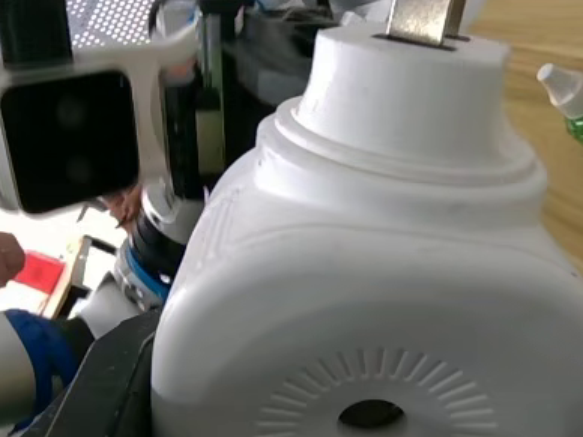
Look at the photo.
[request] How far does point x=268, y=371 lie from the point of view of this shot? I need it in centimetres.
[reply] 6.7 cm
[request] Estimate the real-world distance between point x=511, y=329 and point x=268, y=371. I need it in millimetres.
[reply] 28 mm
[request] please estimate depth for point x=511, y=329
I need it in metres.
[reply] 0.063 m
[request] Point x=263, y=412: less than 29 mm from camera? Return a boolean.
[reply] false
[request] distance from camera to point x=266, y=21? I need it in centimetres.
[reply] 18.2 cm
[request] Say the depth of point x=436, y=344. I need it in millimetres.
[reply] 65 mm
